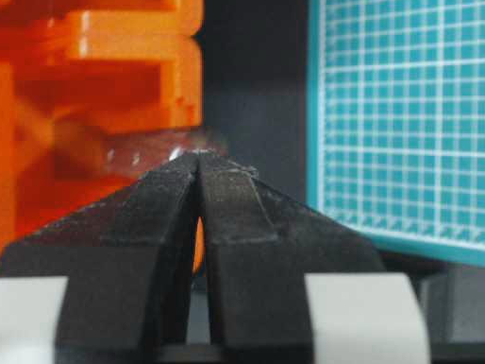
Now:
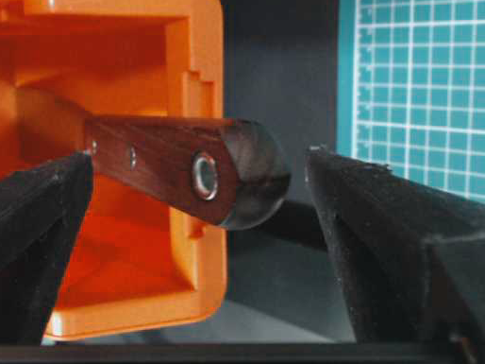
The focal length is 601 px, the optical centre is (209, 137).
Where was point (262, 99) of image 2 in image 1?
[250, 130]
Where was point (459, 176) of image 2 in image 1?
[398, 187]
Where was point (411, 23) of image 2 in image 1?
[362, 67]
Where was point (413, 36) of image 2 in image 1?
[364, 77]
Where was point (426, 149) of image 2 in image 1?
[375, 167]
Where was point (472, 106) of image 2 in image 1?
[408, 131]
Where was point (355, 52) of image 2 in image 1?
[320, 91]
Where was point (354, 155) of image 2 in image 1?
[321, 173]
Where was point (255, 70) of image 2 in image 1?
[244, 106]
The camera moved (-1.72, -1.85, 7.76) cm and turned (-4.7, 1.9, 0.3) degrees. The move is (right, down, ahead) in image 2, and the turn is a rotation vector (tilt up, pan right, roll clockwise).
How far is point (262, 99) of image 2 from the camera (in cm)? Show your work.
Same point in image 1: (250, 130)
Lens distortion: small
Without the rotation = (250, 130) rotated by (4.7, -1.9, -0.3) degrees = (230, 80)
Shift in x = 230 - 262 = -32 px
Pixels from centre = 230 - 209 = 21 px
Depth = (focal length * move right - pixels from centre * move ahead) / shift = (601 * (-1.72) - 21 * 7.76) / (-32) = (-1033.72 - 162.96) / (-32) = -1196.68 / (-32) = 37.4 cm
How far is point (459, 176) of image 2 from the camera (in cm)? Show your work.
Same point in image 1: (398, 187)
Lens distortion: small
Without the rotation = (398, 187) rotated by (4.7, -1.9, -0.3) degrees = (376, 136)
Shift in x = 376 - 459 = -83 px
Pixels from centre = 376 - 209 = 167 px
Depth = (focal length * move right - pixels from centre * move ahead) / shift = (601 * (-1.72) - 167 * 7.76) / (-83) = (-1033.72 - 1295.92) / (-83) = -2329.64 / (-83) = 28.1 cm
